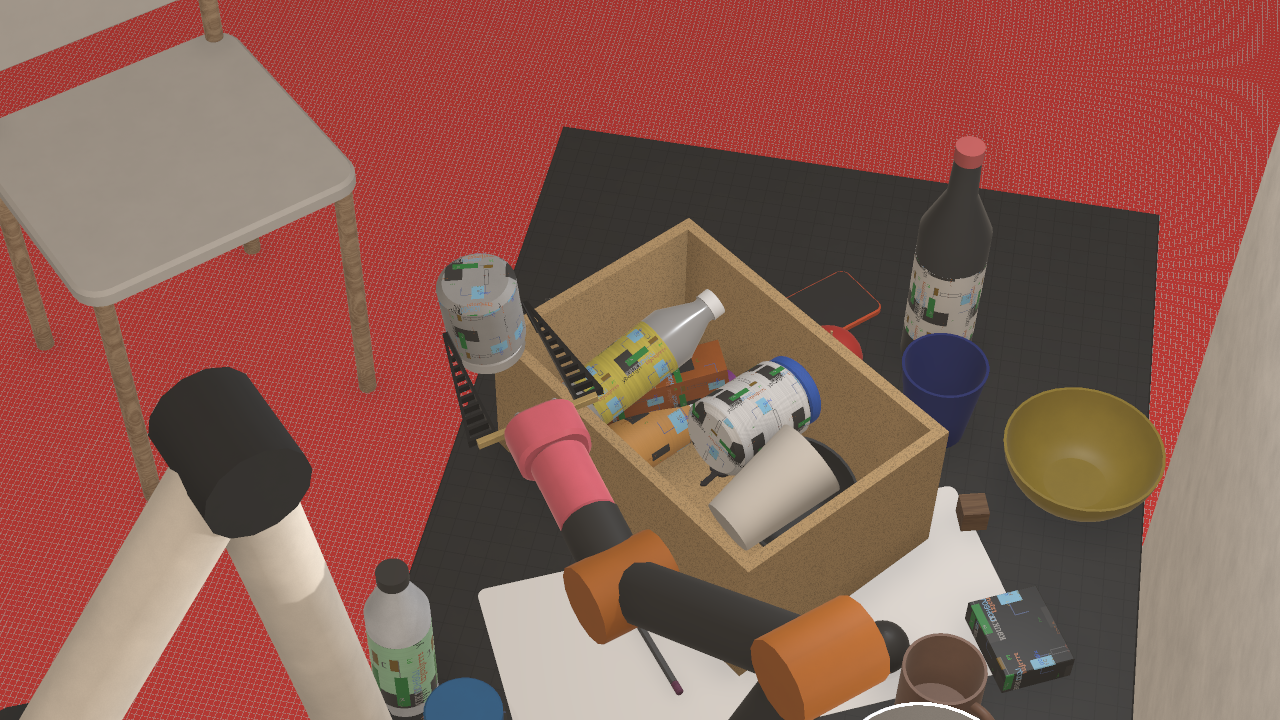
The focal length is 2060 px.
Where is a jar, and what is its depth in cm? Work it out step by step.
Location: (482, 312)
Endpoints: (468, 255), (497, 372)
Apparent span = sqrt((497 - 468)**2 + (372 - 255)**2) = 121 px
Real span ~ 11.2 cm
Distance = focal length * real span / apparent span = 2060 * 11.2 / 121 = 190.7 cm
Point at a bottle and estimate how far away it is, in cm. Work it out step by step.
Location: (951, 253)
Endpoints: (917, 242), (988, 253)
Apparent span = sqrt((988 - 917)**2 + (253 - 242)**2) = 72 px
Real span ~ 7.4 cm
Distance = focal length * real span / apparent span = 2060 * 7.4 / 72 = 211.7 cm
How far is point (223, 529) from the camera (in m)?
1.319
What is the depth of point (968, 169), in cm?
206.1
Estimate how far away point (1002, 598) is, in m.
2.022
